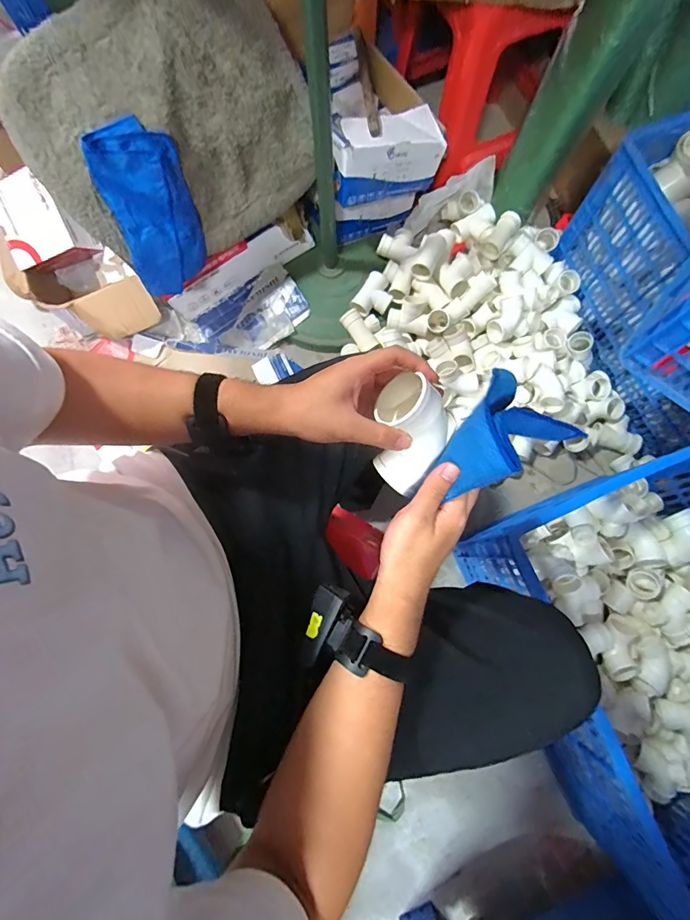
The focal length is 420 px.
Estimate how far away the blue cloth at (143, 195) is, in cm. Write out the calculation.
Edge pixels: (114, 121), (183, 289)
Real size ~ 37.9 cm
Apparent size = sqrt((183 - 114)**2 + (289 - 121)**2) = 182 px
Distance from the camera = focal length * real size / apparent size = 420 * 37.9 / 182 = 87.5 cm
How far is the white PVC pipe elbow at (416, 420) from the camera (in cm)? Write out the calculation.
Edge pixels: (411, 372), (408, 497)
Real size ~ 11.2 cm
Apparent size = sqrt((411 - 408)**2 + (497 - 372)**2) = 125 px
Distance from the camera = focal length * real size / apparent size = 420 * 11.2 / 125 = 37.6 cm
